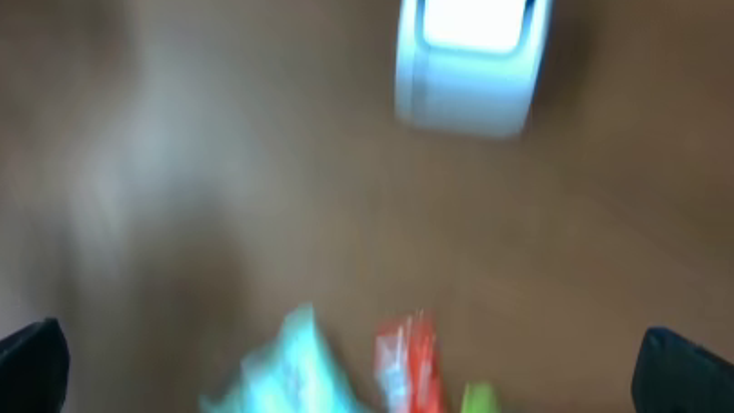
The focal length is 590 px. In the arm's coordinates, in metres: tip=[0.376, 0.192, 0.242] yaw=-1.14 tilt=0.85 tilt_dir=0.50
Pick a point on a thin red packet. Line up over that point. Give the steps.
Thin red packet: pixel (406, 341)
Going straight down, the gripper lands at: (386, 387)
Error right in the picture: about 0.011 m
Error up in the picture: about 0.025 m
Picture right, in the arm's axes = (cos(yaw), sin(yaw)) = (cos(-1.14), sin(-1.14)) = (0.418, -0.909)
Picture up, in the arm's axes = (-sin(yaw), cos(yaw)) = (0.909, 0.418)
Move = error right * picture right + error up * picture up = 0.011 * (0.418, -0.909) + 0.025 * (0.909, 0.418) = (0.027, 0.000) m
Goal = tip + move = (0.376, 0.192) + (0.027, 0.000) = (0.403, 0.192) m
Length of the move = sqrt(0.027^2 + 0.000^2) = 0.027 m
Already lined up (within 0.02 m)? 0.027 >= 0.02, so no
